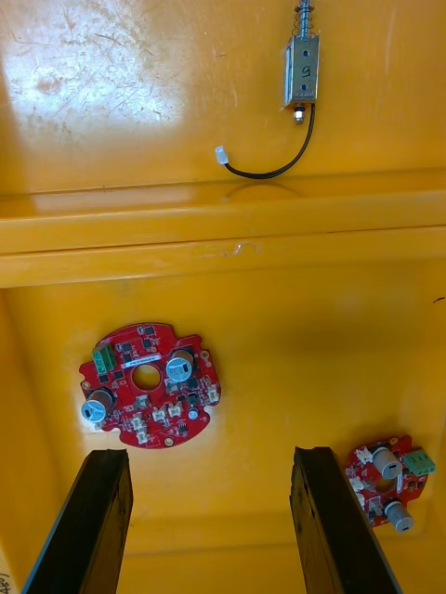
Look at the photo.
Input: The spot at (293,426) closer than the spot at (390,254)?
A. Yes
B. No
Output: B
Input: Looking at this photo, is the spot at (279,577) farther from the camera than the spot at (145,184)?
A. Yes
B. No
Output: A
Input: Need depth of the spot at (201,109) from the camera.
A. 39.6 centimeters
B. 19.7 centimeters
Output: B
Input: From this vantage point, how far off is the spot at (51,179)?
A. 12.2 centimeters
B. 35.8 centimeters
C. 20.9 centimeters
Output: C
